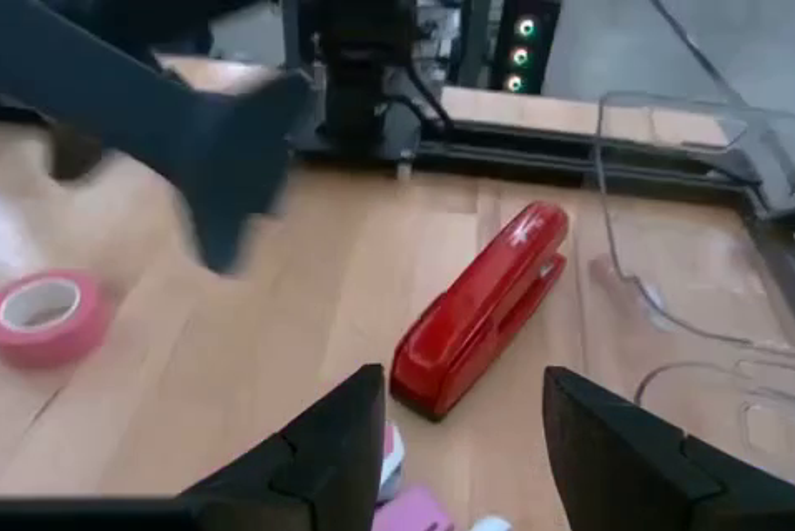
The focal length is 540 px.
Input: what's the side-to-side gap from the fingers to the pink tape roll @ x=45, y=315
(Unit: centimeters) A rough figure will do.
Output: About 25cm left, I think.
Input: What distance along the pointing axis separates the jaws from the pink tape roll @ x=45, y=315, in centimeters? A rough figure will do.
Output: It's 22cm.
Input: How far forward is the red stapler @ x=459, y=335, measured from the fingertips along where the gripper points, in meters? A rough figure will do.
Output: Approximately 0.18m.
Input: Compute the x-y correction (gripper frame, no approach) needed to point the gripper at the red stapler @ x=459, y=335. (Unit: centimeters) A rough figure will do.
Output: Go 1cm right and 7cm down.
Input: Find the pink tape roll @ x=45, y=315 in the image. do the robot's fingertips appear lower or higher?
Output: The robot's fingertips are lower in the image.
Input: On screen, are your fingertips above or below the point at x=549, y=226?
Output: The fingertips appear below the point at x=549, y=226 in the picture.
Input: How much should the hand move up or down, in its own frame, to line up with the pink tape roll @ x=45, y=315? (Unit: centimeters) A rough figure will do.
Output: Move 7cm down.
